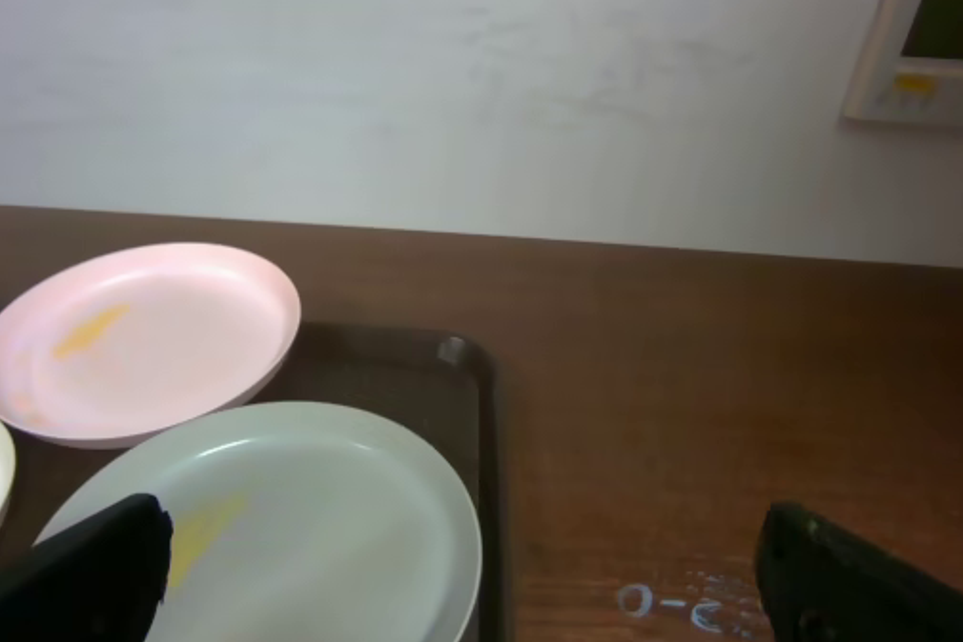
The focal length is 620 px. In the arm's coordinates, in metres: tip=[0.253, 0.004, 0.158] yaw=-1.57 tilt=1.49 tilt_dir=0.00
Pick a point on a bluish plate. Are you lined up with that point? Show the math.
Bluish plate: at (313, 515)
Where the gripper would land, going straight down: below the picture
Offset right in the picture: about -0.064 m
Offset up in the picture: about 0.145 m
Picture right, in the arm's axes = (cos(yaw), sin(yaw)) = (cos(-1.57), sin(-1.57)) = (0.001, -1.000)
Picture up, in the arm's axes = (-sin(yaw), cos(yaw)) = (1.000, 0.001)
Move = offset right * picture right + offset up * picture up = -0.064 * (0.001, -1.000) + 0.145 * (1.000, 0.001) = (0.145, 0.064) m
Target = tip + move = (0.253, 0.004) + (0.145, 0.064) = (0.398, 0.068) m
Distance to move = sqrt(0.145^2 + 0.064^2) = 0.158 m
Lined up (within 0.02 m)? 0.158 >= 0.02, so no
